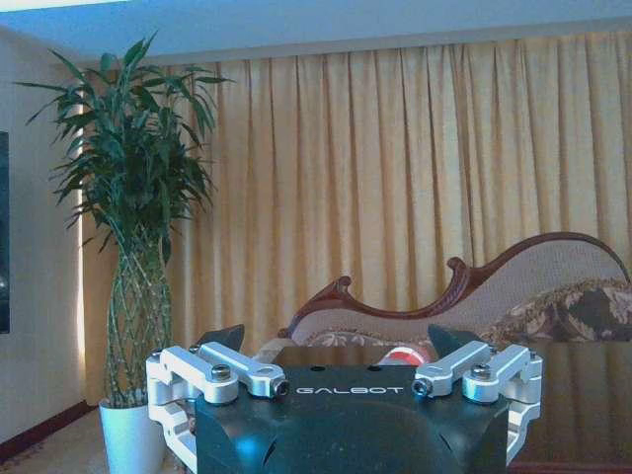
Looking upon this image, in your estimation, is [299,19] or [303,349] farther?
[299,19]

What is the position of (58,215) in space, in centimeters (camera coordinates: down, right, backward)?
(-16.7, -164.2, -243.5)

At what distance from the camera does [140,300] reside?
1.933 meters

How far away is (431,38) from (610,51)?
3.767 feet

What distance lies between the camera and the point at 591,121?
242.8 cm

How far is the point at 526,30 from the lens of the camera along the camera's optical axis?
239.7 centimetres

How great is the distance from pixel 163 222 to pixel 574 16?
257.4 cm

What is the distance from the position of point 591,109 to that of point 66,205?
3.407 meters

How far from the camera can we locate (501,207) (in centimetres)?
248.2

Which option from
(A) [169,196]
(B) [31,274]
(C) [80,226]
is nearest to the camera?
(A) [169,196]

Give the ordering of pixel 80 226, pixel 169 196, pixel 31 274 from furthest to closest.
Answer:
pixel 80 226, pixel 31 274, pixel 169 196

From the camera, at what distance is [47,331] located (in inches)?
91.13

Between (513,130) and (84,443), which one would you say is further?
(513,130)

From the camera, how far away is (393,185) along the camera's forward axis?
2.492 m

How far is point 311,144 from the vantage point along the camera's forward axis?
255.2cm

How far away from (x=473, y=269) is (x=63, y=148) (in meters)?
2.598

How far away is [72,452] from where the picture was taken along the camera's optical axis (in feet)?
6.774

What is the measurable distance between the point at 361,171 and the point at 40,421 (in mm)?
2437

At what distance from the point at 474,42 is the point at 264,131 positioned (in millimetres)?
1493

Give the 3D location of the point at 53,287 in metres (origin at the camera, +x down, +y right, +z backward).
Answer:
(0.282, -1.628, -2.368)

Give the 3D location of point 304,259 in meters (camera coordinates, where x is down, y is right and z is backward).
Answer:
(0.112, -0.088, -2.533)

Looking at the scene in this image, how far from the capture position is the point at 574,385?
1.734 ft

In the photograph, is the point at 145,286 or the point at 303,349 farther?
the point at 145,286
